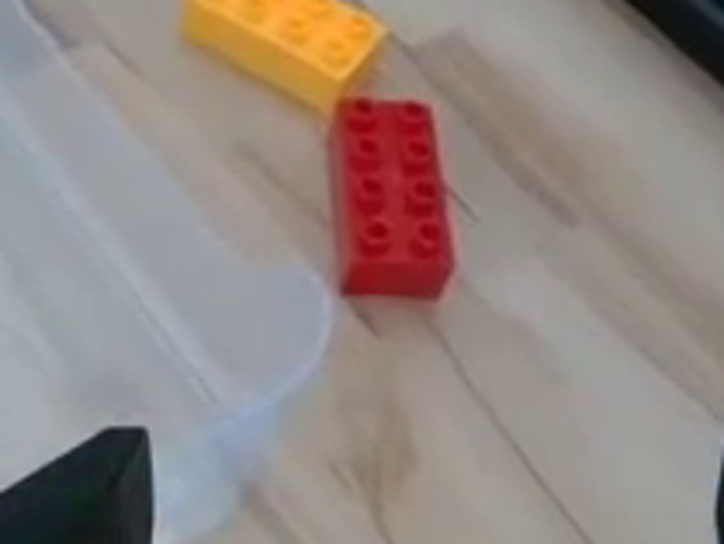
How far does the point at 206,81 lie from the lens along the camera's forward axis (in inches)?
15.30

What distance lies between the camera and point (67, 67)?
0.371 metres

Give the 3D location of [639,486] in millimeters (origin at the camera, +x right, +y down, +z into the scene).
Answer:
(80, 62, 327)

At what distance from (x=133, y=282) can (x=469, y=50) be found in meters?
0.162

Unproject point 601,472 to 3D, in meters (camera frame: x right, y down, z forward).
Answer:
(0.069, 0.058, 0.328)

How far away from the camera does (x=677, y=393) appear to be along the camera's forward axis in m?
0.349

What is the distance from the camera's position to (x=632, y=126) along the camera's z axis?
414 millimetres

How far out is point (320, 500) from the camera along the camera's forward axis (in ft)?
1.008

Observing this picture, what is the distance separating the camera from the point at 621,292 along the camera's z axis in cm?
36.8

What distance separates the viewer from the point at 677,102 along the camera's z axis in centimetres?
42.5

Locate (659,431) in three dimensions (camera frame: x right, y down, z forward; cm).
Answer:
(8.9, 4.8, 34.0)

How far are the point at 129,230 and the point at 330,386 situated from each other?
0.262 ft

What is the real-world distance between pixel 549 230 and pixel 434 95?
0.067 m

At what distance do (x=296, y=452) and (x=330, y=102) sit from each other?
128 millimetres

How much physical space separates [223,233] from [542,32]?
160 millimetres

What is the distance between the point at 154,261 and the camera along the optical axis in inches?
13.46

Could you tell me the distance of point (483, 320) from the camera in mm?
352
